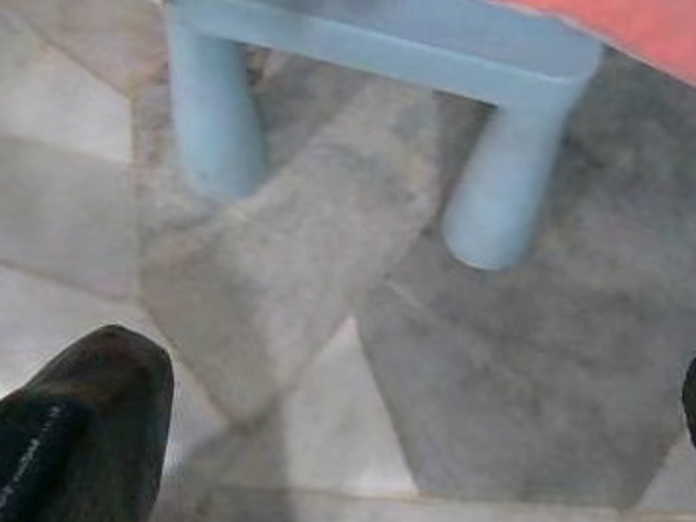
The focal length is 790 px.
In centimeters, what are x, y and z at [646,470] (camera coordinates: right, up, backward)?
(27.1, -19.1, -70.9)

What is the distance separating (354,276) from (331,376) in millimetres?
99

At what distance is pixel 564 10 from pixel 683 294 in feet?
1.326

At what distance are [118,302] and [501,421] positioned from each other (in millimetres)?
371

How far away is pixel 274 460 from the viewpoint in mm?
704

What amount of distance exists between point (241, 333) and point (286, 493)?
152mm

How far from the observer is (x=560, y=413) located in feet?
2.378

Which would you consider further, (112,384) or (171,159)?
(171,159)

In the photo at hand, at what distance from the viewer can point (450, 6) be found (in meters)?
0.501

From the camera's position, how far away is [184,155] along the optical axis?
73.6cm

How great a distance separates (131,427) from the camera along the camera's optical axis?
8.4cm

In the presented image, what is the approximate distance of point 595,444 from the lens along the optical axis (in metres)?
0.716

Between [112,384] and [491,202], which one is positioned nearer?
[112,384]

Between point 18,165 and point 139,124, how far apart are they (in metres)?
0.123

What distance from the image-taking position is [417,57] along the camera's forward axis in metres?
0.513

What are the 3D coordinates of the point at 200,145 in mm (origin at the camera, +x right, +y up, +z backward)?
(-128, 99, -708)

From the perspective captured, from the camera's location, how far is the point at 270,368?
73.2cm

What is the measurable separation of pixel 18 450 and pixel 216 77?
1.883ft

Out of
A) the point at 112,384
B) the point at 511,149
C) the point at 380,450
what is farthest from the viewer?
the point at 380,450

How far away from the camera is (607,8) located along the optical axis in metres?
0.458

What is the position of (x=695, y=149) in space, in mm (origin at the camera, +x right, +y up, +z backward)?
(357, 113, -823)

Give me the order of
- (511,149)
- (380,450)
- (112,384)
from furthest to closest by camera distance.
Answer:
(380,450) > (511,149) > (112,384)

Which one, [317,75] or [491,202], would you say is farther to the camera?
[317,75]
